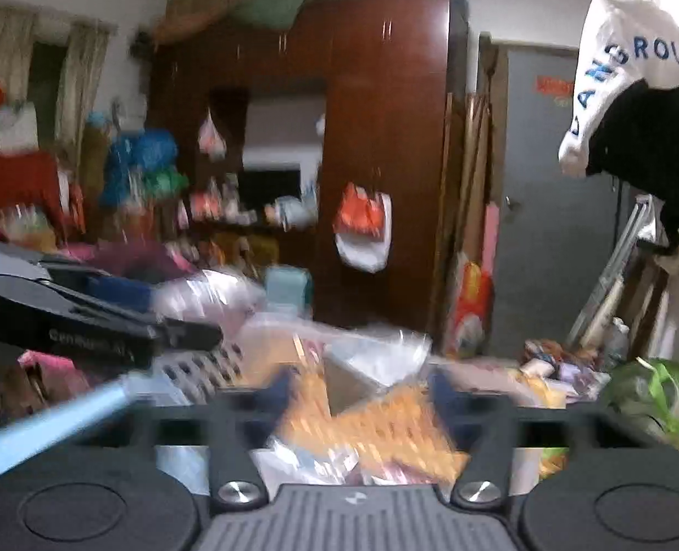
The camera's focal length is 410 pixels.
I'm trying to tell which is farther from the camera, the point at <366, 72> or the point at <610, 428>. the point at <366, 72>
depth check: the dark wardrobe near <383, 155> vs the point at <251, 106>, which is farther the point at <251, 106>
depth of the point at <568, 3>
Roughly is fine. around 2.1 m
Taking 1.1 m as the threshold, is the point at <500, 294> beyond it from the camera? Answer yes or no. yes
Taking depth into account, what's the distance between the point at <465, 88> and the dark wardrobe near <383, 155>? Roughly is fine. around 0.8 m
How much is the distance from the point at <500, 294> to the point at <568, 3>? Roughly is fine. around 2.2 m
